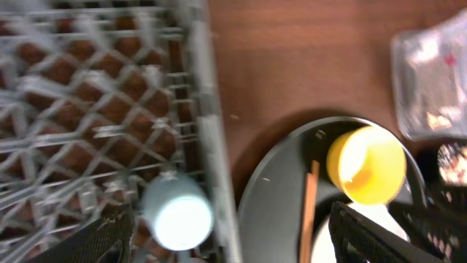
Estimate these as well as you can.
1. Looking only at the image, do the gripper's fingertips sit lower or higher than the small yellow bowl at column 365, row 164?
In the image, the gripper's fingertips appear lower than the small yellow bowl at column 365, row 164.
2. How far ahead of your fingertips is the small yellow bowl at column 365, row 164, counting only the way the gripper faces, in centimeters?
The axial distance from the jaws to the small yellow bowl at column 365, row 164 is 26.7 cm.
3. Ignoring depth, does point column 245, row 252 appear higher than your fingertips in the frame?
No.
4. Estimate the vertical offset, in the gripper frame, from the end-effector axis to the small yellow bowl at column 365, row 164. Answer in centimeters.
The gripper's vertical error to the small yellow bowl at column 365, row 164, expressed in its own frame, is 15.4 cm down.
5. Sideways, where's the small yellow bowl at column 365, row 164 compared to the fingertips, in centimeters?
Laterally, the small yellow bowl at column 365, row 164 lies away from the gripper tips by 22.6 cm right.
